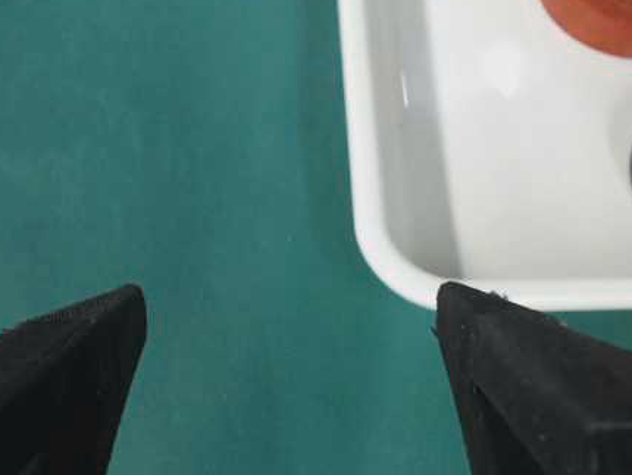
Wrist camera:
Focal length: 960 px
i need the depth for the spot at 487,450
Give it in mm.
Answer: 134
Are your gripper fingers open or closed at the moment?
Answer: Open, with a gap between them
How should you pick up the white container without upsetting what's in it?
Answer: Grip it by the rim and keep it level as you lift.
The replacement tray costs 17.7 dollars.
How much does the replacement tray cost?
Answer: 17.7 dollars
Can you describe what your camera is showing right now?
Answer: Two dark gripper fingers are over a green surface, with a white tray at the upper right holding a partly visible reddish-orange item.
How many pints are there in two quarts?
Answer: There are four pints in two quarts.
